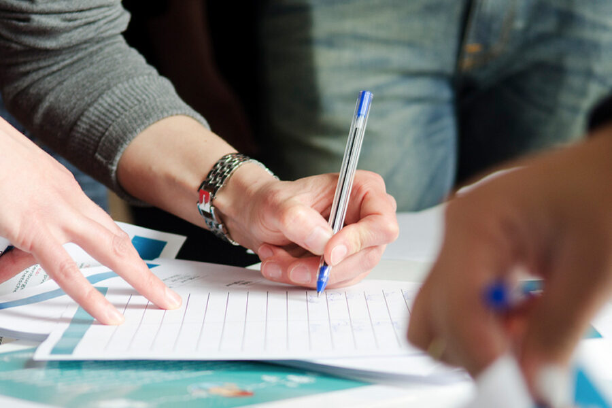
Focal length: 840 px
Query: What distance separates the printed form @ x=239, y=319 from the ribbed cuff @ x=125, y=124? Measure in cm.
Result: Around 23.8 centimeters, point to point.
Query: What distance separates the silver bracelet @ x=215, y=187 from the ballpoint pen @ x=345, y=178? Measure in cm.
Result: Around 11.2 centimeters, point to point.
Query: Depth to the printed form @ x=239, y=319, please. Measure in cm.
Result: The printed form @ x=239, y=319 sits about 50.1 centimeters away.
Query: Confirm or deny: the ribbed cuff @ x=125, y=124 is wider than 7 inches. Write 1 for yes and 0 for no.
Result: 0
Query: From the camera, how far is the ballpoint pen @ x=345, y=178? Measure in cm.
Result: Maybe 57.1 centimeters.
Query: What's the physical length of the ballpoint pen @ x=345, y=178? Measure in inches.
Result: I'd put the ballpoint pen @ x=345, y=178 at 5.6 inches.
